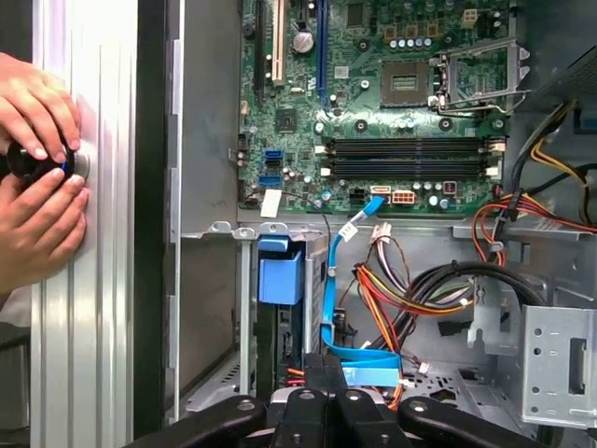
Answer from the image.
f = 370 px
Depth to pixel x=121, y=91, please. (in cm) 41.6
depth of pixel x=446, y=231
(in cm) 34.3
Report the depth value at pixel x=172, y=21. (in cm) 21.7
How far off is pixel x=421, y=348 from whoever took this picture? (in cm) 35.5
Pixel x=564, y=385 is how far from the camera? (in cm) 18.5
Please tell me the depth of pixel x=144, y=228 as seen from the camera. (in cm) 21.9
What's the spatial distance between pixel x=172, y=21 and pixel x=144, y=228? (in cm) 12.4
